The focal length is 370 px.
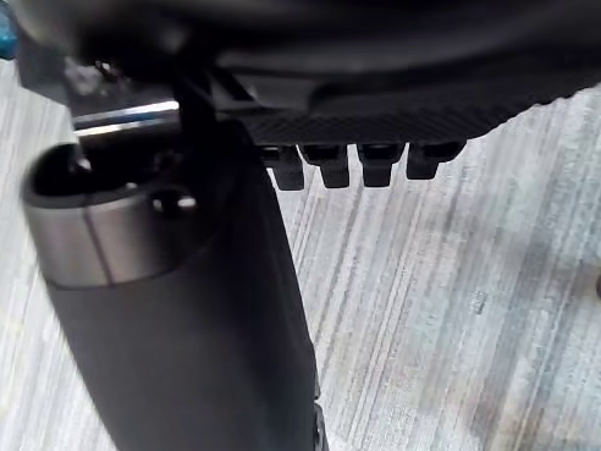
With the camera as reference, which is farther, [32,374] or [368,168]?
[32,374]

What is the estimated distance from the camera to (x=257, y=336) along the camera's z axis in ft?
0.208

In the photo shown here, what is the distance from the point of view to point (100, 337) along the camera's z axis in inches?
2.08

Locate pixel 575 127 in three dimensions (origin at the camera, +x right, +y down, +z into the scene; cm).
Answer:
(38.1, -13.6, 47.3)

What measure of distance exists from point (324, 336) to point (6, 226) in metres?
1.153

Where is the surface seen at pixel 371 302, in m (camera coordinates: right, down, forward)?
(0.118, 0.125, 0.582)

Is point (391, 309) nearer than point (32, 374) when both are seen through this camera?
Yes

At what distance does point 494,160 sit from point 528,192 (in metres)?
0.067

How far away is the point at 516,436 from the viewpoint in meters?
0.466

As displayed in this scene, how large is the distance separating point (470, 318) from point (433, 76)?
0.535m

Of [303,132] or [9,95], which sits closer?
[303,132]

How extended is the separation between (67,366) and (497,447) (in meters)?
1.001

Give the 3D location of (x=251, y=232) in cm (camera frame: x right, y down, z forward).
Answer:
(-0.8, 0.1, 6.2)

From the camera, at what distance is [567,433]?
0.440 metres

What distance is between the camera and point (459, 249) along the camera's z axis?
52.6 cm

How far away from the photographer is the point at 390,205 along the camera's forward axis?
0.587m

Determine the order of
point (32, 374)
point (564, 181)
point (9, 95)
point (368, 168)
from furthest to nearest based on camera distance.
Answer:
point (9, 95) → point (32, 374) → point (564, 181) → point (368, 168)

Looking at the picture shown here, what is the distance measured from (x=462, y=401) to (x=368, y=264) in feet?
0.802

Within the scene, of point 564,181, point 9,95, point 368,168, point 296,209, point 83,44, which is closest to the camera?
point 83,44

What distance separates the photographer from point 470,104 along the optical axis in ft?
0.184

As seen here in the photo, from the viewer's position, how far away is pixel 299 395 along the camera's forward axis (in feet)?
0.243

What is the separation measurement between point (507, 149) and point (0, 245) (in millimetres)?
1449

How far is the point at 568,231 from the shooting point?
0.463m
